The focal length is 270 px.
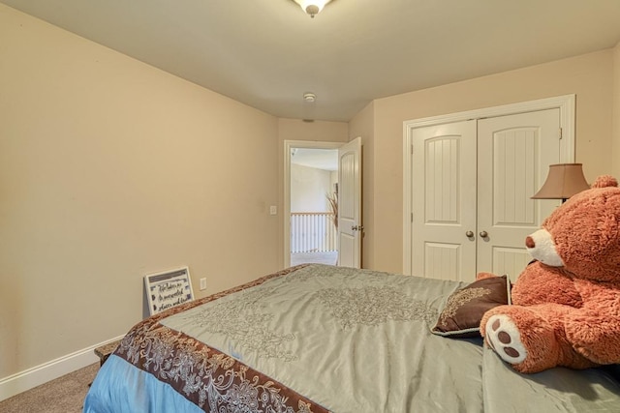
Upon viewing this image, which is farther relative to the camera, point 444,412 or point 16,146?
point 16,146

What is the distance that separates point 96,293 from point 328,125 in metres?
3.24

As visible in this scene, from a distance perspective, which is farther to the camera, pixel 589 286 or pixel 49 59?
pixel 49 59

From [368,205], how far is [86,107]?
9.08ft

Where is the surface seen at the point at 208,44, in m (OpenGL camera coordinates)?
(-0.75, 1.21, -2.02)

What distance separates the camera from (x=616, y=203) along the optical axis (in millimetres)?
760

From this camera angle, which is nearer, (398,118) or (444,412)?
(444,412)

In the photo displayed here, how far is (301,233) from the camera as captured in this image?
704cm

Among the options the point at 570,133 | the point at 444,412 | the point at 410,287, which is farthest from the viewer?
the point at 570,133

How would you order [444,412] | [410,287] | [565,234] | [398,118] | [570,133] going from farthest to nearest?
1. [398,118]
2. [570,133]
3. [410,287]
4. [565,234]
5. [444,412]

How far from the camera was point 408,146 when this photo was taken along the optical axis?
9.59 feet

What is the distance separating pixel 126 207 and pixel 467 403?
2.50 m

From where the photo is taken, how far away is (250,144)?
3439 mm

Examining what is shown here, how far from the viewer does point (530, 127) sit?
2.38 m

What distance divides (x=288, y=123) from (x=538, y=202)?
9.74ft

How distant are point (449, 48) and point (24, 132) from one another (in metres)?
2.98

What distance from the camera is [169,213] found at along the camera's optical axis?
2549 millimetres

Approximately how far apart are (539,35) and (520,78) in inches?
21.9

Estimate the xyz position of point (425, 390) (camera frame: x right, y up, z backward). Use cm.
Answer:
(32, -51, -76)

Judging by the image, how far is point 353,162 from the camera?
3.45 metres

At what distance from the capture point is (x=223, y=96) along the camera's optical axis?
306 centimetres

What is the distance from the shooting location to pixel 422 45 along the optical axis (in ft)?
6.68

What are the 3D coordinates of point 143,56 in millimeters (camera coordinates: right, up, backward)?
(-1360, 1229, -2234)
